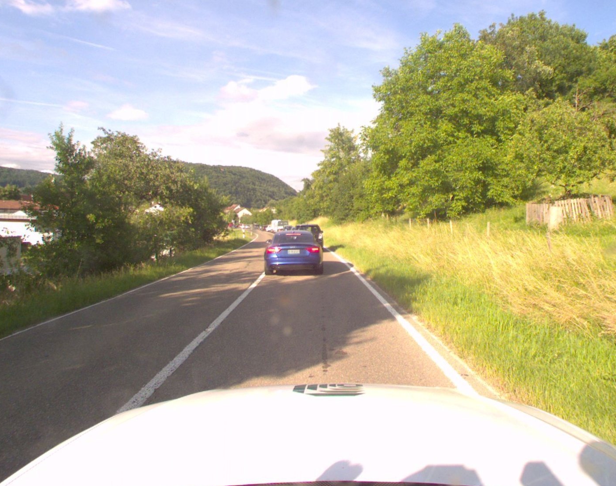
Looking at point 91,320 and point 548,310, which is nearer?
point 548,310

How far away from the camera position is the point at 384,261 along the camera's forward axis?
15520 millimetres

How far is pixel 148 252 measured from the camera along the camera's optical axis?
19.5 metres

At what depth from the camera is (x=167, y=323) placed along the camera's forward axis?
700 centimetres

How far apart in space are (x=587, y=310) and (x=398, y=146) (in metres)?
19.5

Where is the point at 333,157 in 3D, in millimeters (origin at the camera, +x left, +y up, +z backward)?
(-3739, 12087, -59970)

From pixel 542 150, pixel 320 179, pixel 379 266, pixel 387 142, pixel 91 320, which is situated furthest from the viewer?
pixel 320 179

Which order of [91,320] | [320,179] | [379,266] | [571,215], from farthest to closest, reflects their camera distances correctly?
1. [320,179]
2. [571,215]
3. [379,266]
4. [91,320]

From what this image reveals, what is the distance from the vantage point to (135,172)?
906 inches

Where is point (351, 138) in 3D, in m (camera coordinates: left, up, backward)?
(-6.14, 14.34, -58.09)

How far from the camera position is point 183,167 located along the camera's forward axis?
1018 inches

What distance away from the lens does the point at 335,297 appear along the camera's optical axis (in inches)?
356

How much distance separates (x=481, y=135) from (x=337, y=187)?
25915 mm

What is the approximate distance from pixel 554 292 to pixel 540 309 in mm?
653

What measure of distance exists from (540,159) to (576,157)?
1.31 meters

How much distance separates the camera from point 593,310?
518cm

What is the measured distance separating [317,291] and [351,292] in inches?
31.2

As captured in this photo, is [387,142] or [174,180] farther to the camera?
[174,180]

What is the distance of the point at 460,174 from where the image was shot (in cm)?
2236

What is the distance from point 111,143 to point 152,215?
27.4 ft

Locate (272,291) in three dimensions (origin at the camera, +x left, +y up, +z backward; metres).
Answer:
(0.82, -1.10, -10.15)

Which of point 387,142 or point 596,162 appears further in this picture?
point 387,142

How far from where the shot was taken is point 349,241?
2993 cm
